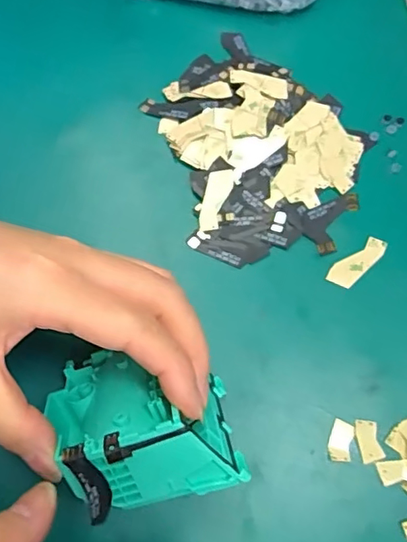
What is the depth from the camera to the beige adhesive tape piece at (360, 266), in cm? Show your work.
Edges: (333, 284), (379, 239)
True size across the view ~ 3.6 cm
Size in pixels = sqrt((379 - 333)**2 + (284 - 239)**2) = 64 px
Focal length ~ 530 px
Distance from the camera = focal length * true size / size in pixels = 530 * 3.6 / 64 = 29.8 cm
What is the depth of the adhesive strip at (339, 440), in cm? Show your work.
Edges: (343, 420), (336, 462)
True size across the view ~ 2.1 cm
Size in pixels = sqrt((343 - 336)**2 + (462 - 420)**2) = 43 px
Distance from the camera = focal length * true size / size in pixels = 530 * 2.1 / 43 = 25.9 cm
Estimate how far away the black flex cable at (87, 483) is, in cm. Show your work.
Edges: (68, 447), (104, 521)
True size across the view ~ 3.2 cm
Size in pixels = sqrt((104 - 68)**2 + (521 - 447)**2) = 82 px
Distance from the camera = focal length * true size / size in pixels = 530 * 3.2 / 82 = 20.7 cm
